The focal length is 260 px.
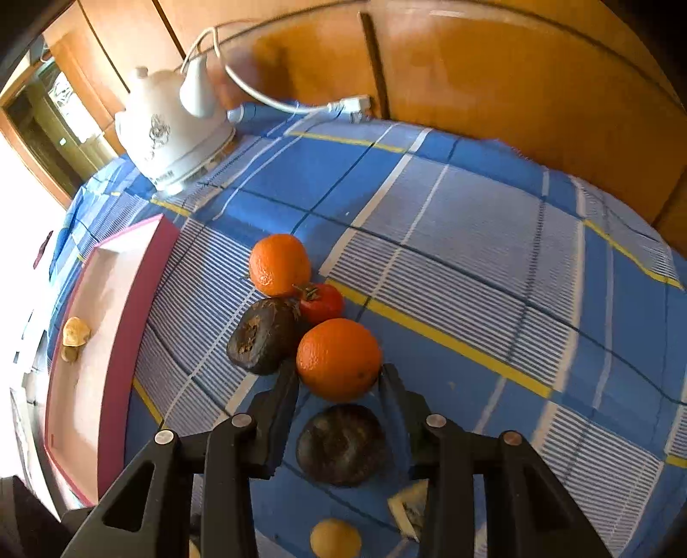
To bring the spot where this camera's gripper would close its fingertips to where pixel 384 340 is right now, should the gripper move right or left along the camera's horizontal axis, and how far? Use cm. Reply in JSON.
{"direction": "right", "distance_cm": 2.6}

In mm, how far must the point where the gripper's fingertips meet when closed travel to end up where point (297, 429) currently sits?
44

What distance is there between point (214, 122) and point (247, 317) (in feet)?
0.916

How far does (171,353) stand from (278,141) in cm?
26.1

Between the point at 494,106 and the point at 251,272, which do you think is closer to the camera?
the point at 251,272

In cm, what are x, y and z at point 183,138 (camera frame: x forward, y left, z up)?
(23.3, 18.5, 19.3)

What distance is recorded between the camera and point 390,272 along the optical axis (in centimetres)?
16.6

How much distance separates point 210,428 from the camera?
142mm

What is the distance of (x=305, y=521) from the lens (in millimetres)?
108

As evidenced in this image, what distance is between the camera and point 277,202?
8.53 inches

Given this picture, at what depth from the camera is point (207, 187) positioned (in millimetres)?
265

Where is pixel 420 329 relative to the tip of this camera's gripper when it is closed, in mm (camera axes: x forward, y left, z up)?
(17, -46, 19)

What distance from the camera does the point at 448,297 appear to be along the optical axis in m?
0.151

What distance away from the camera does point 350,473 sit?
10.2 centimetres

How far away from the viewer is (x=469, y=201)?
17.8cm

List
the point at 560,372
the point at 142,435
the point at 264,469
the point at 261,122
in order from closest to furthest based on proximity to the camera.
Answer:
the point at 264,469
the point at 560,372
the point at 142,435
the point at 261,122

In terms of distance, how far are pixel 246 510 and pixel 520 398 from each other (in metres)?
0.142

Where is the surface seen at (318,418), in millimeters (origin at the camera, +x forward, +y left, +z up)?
(119, 9, -58)

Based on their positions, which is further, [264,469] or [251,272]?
[251,272]

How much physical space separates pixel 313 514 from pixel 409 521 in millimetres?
58

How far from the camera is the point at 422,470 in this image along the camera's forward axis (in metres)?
0.062

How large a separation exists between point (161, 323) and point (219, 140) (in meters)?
0.248

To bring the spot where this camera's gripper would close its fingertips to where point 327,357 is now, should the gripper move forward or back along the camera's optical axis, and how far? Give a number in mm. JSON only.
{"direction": "back", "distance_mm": 21}

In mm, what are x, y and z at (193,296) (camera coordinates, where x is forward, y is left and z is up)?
(191, 116, 3)

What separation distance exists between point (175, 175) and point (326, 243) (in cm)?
24.9

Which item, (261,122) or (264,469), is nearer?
(264,469)

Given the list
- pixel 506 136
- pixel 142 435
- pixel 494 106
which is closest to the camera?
pixel 142 435
